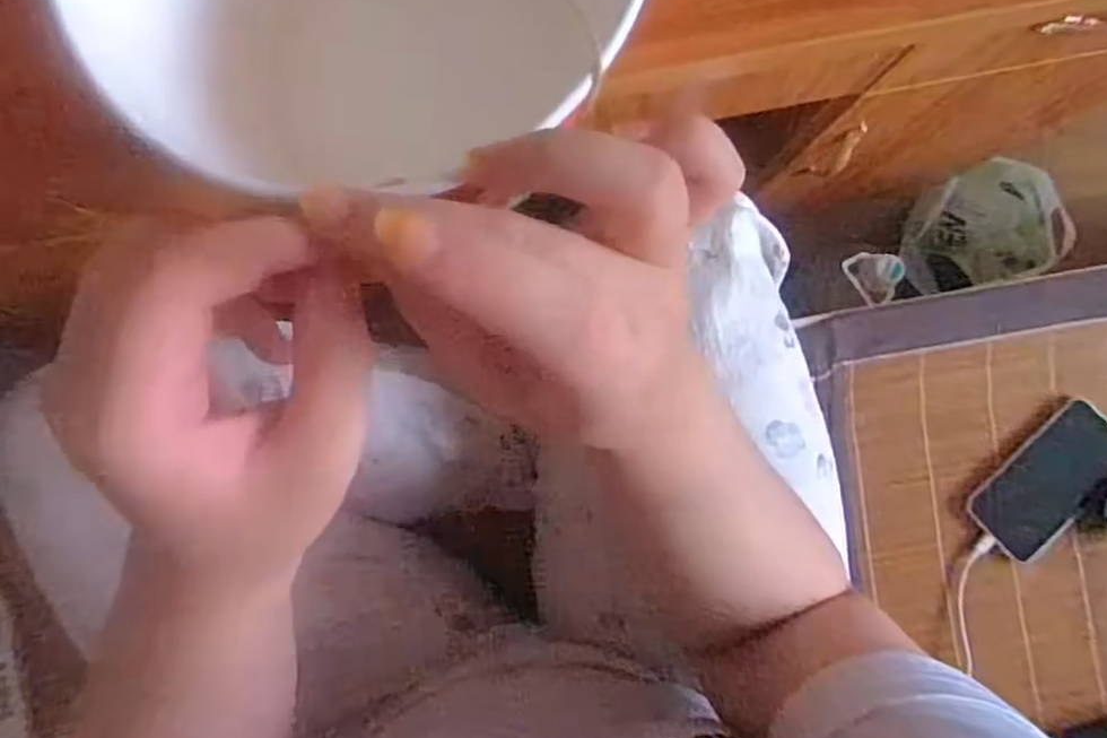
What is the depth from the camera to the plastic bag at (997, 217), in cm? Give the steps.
Edges: (897, 254), (1072, 223)
Real size across the view ≈ 22.9 cm
Size in pixels = sqrt((1072 - 897)^2 + (254 - 223)^2) = 178 px
Focal length ≈ 750 px
Depth = focal length * real size / size in pixels = 750 * 22.9 / 178 = 96.5 cm
